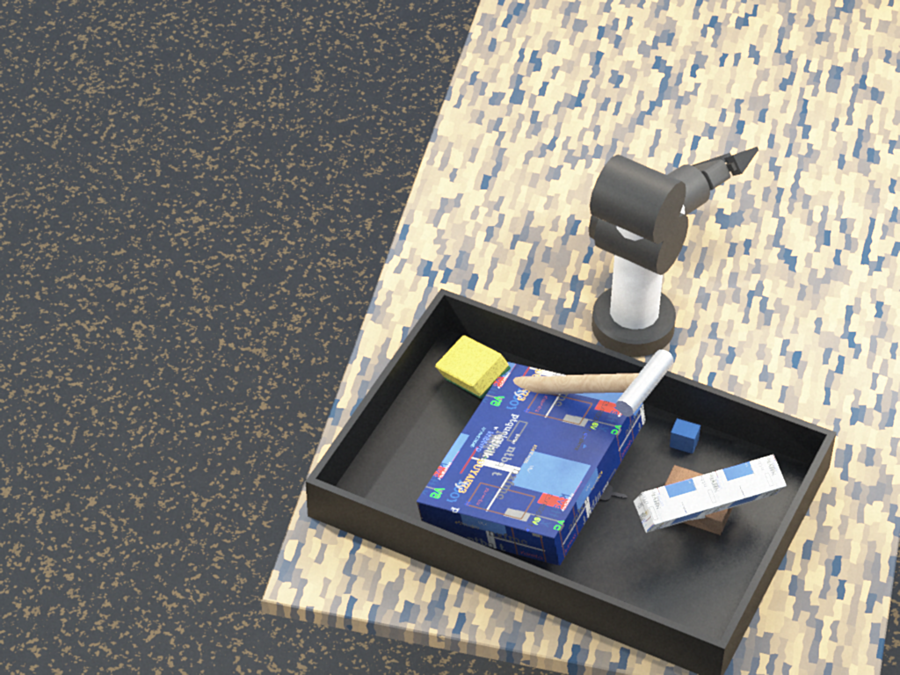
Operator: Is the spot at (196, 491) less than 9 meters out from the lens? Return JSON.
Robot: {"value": true}
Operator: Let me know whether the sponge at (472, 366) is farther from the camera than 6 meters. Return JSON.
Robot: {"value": false}
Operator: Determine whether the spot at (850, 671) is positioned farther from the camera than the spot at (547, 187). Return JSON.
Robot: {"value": false}
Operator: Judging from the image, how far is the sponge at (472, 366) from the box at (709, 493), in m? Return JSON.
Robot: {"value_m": 0.40}
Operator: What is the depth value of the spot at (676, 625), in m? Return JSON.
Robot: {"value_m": 3.01}
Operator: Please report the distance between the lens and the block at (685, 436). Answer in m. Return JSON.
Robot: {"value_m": 3.28}
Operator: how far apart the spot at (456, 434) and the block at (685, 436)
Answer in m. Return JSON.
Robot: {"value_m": 0.32}
